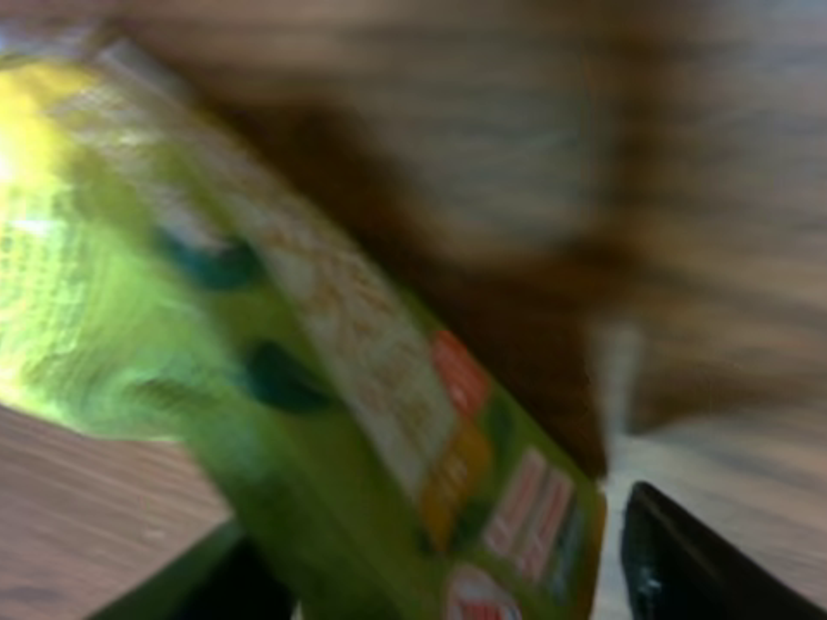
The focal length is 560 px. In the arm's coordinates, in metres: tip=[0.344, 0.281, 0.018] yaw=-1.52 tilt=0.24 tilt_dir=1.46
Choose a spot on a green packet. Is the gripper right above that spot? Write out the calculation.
Green packet: pixel (181, 316)
Going straight down, the gripper lands at: (489, 427)
Gap right in the picture ≈ -0.028 m
Gap up in the picture ≈ 0.041 m
Picture right, in the arm's axes = (cos(yaw), sin(yaw)) = (cos(-1.52), sin(-1.52)) = (0.051, -0.999)
Picture up, in the arm's axes = (-sin(yaw), cos(yaw)) = (0.999, 0.051)
Move = gap right × picture right + gap up × picture up = -0.028 × (0.051, -0.999) + 0.041 × (0.999, 0.051) = (0.040, 0.030) m
Goal = tip + move = (0.344, 0.281) + (0.040, 0.030) = (0.384, 0.311) m
Length of the move = √(0.040² + 0.030²) = 0.050 m
Lined up (within 0.02 m)? 0.050 ≥ 0.02, so no
